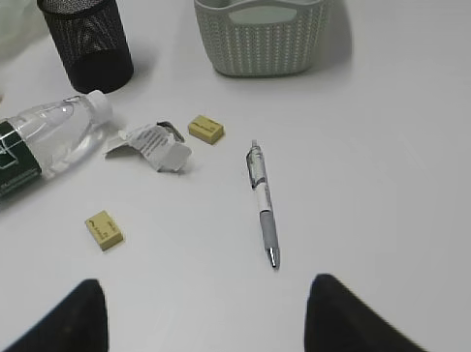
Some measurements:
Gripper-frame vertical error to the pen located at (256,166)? 72 mm down
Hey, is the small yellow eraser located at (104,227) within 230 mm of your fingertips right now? no
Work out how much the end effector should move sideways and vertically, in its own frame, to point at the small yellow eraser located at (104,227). 87 mm to the left, 111 mm down
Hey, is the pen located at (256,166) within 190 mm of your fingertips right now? no
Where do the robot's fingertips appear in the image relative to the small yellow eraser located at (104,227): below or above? below
